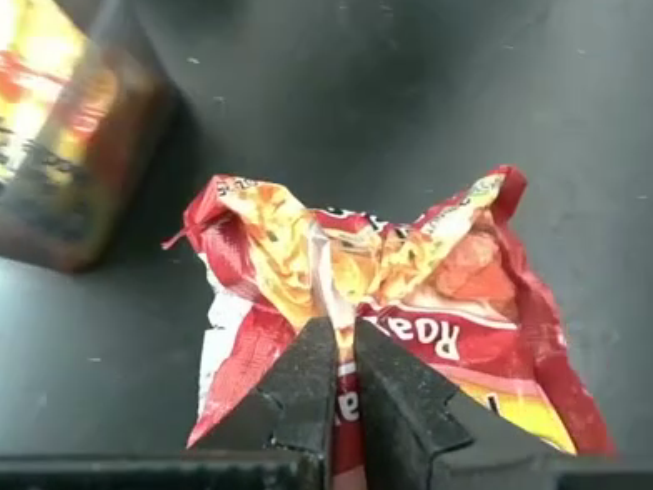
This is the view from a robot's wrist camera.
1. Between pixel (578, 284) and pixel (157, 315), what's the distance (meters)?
0.189 meters
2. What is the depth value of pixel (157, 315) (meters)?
0.258 meters
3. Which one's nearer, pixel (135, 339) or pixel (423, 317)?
pixel (423, 317)
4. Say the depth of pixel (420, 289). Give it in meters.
0.122 meters
